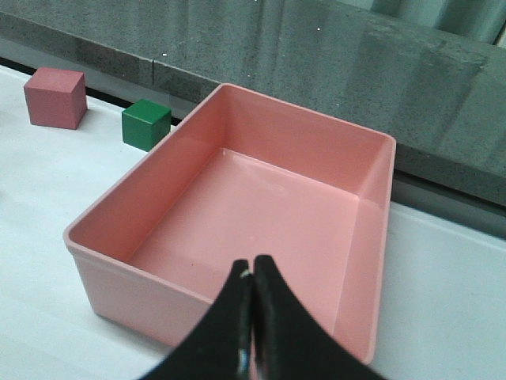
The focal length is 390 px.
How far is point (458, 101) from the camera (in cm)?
64.9
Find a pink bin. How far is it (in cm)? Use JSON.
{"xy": [258, 174], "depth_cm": 54.7}
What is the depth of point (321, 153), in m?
0.532
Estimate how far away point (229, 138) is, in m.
0.565
